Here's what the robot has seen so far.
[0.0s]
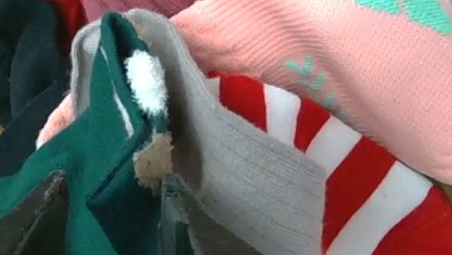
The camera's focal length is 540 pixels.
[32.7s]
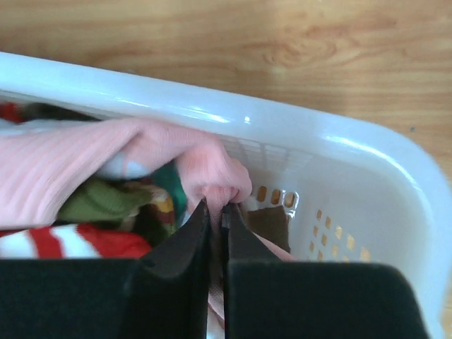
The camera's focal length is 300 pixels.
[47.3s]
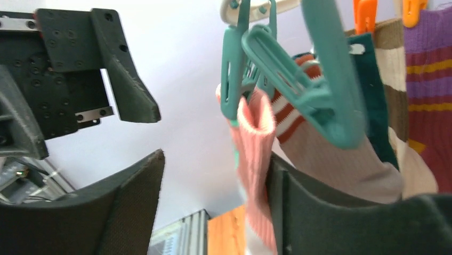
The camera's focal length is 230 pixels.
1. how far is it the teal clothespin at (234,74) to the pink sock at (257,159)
~48 mm
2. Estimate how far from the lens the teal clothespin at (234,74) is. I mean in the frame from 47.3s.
~127 mm
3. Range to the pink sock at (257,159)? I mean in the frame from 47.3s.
~115 mm
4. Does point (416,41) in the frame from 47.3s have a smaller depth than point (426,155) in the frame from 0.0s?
no
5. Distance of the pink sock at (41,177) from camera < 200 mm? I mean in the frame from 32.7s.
yes
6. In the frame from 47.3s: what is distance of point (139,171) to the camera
~105 mm
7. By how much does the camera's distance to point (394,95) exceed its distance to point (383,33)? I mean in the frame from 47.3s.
~38 mm
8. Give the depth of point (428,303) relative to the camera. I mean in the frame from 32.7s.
~99 mm
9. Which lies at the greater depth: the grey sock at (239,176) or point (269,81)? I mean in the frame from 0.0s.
point (269,81)
